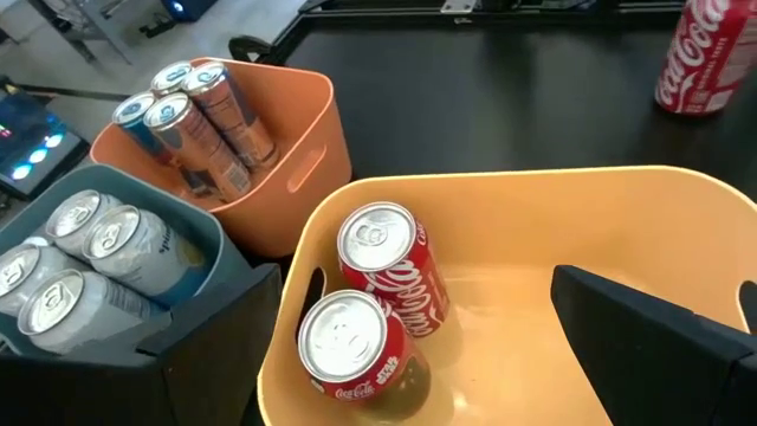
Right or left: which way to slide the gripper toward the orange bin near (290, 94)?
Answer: left
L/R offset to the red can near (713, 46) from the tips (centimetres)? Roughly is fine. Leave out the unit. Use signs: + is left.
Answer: -28
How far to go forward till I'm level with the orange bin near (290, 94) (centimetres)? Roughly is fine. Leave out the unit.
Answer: 36
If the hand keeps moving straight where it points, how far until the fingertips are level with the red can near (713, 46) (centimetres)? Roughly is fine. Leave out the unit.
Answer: 27
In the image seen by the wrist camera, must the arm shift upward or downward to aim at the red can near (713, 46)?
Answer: up
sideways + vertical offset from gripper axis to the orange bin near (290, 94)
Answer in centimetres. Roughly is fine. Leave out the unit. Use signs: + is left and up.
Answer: (12, 4)
